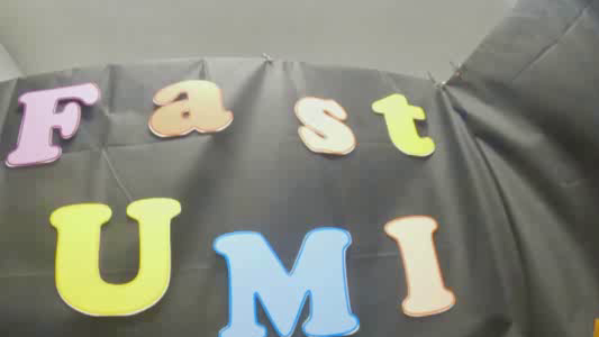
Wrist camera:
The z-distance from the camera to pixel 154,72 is 1.21 metres.
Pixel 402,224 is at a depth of 1.09 metres.
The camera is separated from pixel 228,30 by 2.59 metres.
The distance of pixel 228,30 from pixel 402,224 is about 2.19 metres.
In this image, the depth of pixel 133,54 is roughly 2.55 metres.
